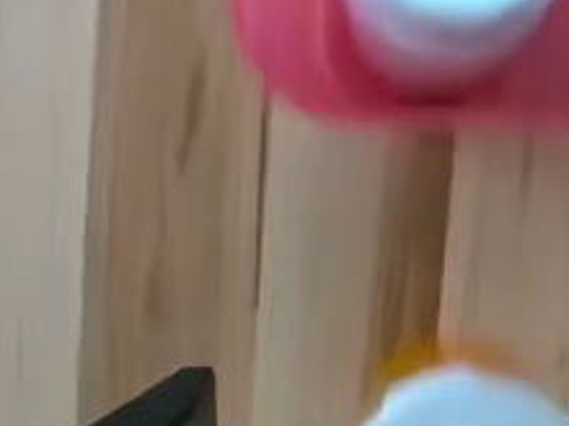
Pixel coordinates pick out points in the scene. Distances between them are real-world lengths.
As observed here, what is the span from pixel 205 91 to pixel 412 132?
0.168ft

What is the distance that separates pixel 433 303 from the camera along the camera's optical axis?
0.202m

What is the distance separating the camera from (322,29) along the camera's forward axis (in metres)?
0.203

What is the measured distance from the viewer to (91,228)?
213 millimetres

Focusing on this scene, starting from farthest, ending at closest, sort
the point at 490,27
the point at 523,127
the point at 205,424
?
the point at 523,127 → the point at 490,27 → the point at 205,424

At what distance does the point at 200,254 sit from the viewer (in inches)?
8.26

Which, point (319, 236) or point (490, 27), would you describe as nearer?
point (490, 27)

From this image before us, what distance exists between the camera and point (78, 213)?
214mm

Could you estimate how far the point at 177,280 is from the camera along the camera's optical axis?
8.31 inches

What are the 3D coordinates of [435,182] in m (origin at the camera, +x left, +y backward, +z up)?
(-0.037, -0.201, 0.007)

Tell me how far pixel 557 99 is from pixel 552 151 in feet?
0.040

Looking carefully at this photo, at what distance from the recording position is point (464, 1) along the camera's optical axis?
0.129 meters

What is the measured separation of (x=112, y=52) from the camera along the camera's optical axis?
0.211m

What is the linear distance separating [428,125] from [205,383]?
4.54 inches

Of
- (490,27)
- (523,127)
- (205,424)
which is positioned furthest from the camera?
(523,127)

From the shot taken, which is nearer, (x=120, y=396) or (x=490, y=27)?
(x=490, y=27)

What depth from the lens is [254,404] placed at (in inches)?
8.23

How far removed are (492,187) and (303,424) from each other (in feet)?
0.246

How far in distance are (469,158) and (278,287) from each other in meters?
0.056

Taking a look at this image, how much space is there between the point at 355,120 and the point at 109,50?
6.3 cm

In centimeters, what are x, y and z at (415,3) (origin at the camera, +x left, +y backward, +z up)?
(-2.0, -13.0, 3.2)

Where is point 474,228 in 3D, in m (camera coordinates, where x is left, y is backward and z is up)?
(-0.046, -0.200, -0.004)

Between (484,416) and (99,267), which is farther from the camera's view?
(99,267)
